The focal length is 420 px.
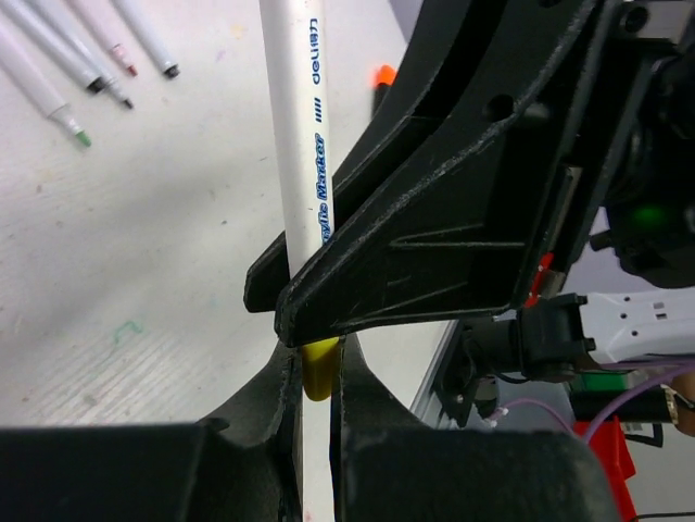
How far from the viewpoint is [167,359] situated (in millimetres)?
237

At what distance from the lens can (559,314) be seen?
1.435 feet

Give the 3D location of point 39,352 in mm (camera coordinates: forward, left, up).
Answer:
(191, 143, -40)

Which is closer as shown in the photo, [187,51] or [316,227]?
[316,227]

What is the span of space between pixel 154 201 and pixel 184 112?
71 mm

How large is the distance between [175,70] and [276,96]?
230 millimetres

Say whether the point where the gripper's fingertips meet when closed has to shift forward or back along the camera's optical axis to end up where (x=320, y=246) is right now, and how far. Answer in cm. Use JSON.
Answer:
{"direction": "back", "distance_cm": 3.7}

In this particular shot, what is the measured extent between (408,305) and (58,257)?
178 millimetres

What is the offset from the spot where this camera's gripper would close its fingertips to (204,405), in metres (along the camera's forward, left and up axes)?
(0.100, 0.080, -0.059)

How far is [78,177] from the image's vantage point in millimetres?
220

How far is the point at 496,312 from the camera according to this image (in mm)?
141

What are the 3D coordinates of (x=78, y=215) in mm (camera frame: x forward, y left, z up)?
(216, 142, 25)

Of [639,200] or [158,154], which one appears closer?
[639,200]

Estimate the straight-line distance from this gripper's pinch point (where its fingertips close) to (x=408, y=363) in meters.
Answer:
0.303

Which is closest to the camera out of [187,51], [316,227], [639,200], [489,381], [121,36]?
[316,227]

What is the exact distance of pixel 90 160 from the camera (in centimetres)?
22.6

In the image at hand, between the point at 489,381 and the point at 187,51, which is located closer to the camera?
the point at 187,51

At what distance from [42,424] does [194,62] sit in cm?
24.2

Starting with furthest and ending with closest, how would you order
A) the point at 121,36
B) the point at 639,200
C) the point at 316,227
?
the point at 121,36, the point at 639,200, the point at 316,227

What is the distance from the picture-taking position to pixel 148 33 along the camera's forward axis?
266 millimetres

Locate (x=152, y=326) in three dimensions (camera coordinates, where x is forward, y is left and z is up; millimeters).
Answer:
(234, 112, -35)

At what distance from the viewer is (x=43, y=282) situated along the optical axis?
0.648 feet

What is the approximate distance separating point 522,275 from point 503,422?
525mm

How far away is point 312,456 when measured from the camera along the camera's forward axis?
12.00 inches

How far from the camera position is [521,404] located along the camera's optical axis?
25.37 inches

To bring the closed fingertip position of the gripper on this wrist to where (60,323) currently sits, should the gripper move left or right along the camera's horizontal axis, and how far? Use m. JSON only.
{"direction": "left", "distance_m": 0.132}

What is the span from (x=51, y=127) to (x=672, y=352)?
1.617ft
